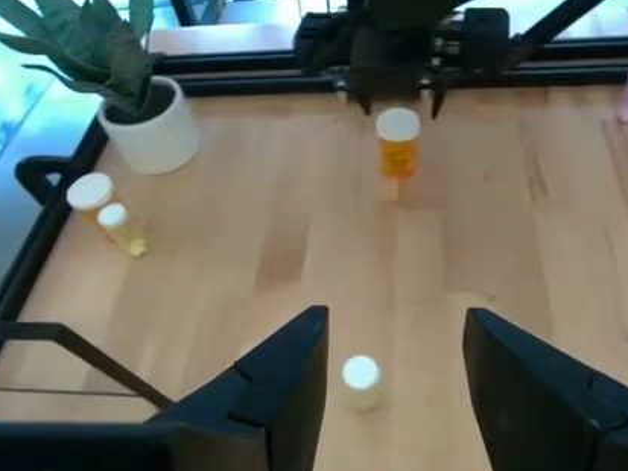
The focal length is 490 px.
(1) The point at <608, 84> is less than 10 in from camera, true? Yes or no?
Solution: No.
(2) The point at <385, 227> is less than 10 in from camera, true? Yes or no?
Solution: No.
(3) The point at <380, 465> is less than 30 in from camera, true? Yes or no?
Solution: Yes.
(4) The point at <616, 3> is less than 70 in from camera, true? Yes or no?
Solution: Yes.
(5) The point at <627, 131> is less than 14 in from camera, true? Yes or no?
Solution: No.
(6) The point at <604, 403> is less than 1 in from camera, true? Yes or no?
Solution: No.
